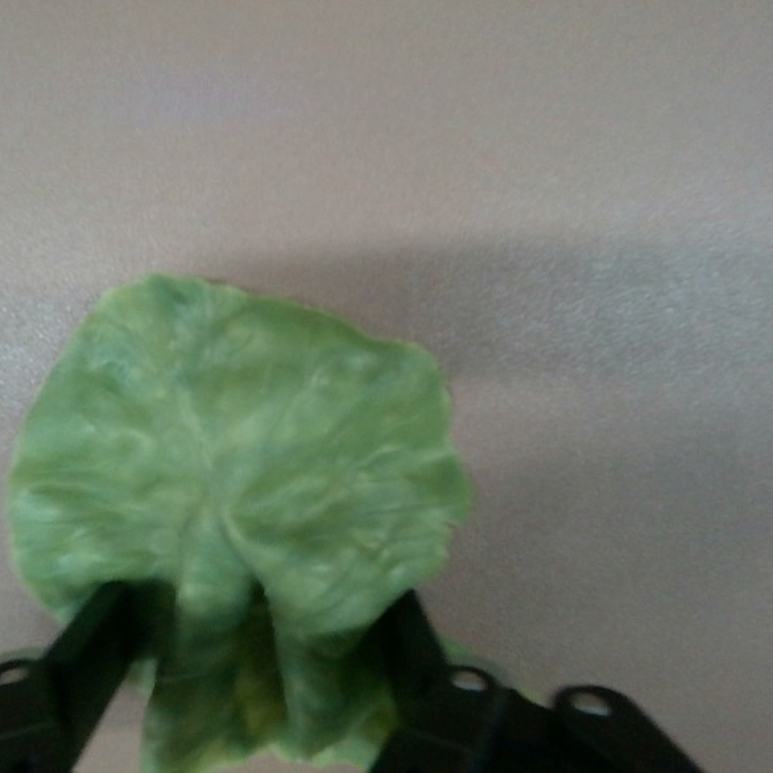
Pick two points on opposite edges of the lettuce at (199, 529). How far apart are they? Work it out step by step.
True size: about 8.4 cm
Endpoints: (12, 465), (394, 597)
Apparent size = sqrt((394 - 12)^2 + (597 - 465)^2) = 404 px
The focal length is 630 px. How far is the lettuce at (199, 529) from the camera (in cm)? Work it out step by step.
Distance from the camera = focal length * true size / apparent size = 630 * 8.4 / 404 = 13.1 cm
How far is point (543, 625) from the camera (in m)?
0.151
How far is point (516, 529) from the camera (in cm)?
14.8
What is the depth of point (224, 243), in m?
0.140
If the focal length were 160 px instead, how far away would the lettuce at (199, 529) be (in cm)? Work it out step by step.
Distance from the camera = focal length * true size / apparent size = 160 * 8.4 / 404 = 3.3 cm
